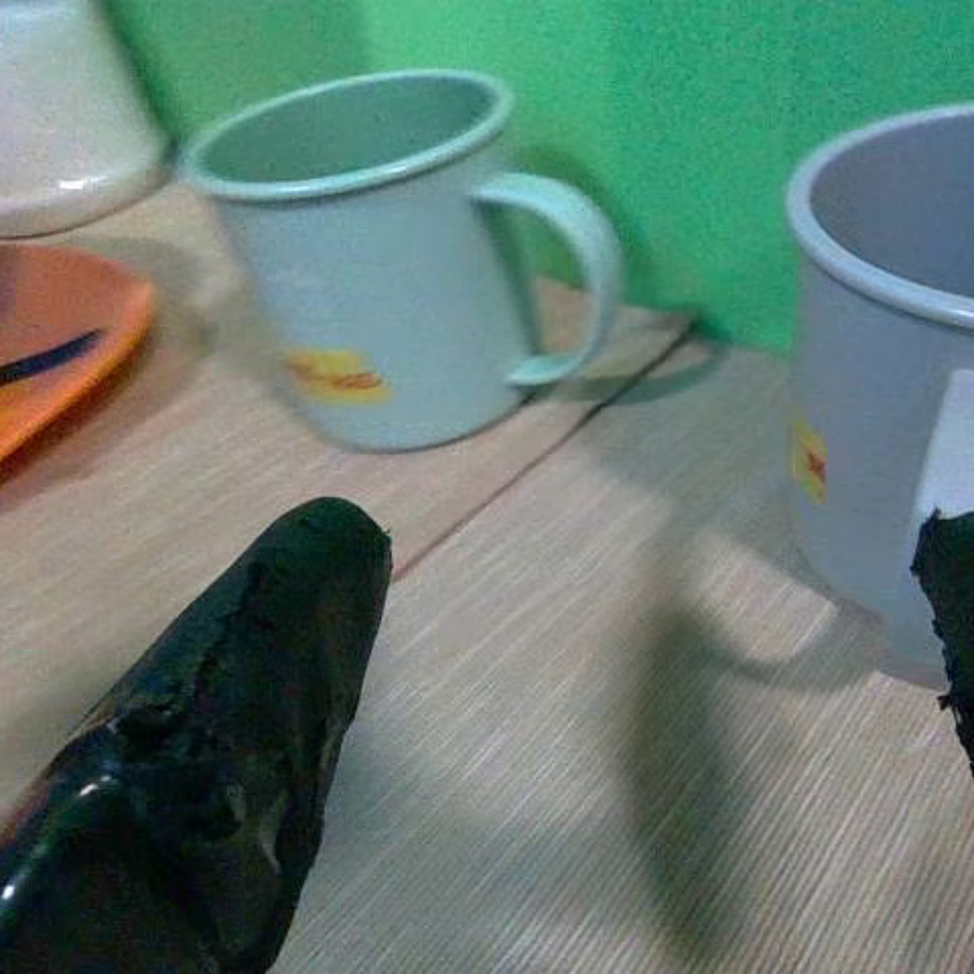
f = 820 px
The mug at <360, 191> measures 8.4 cm across.
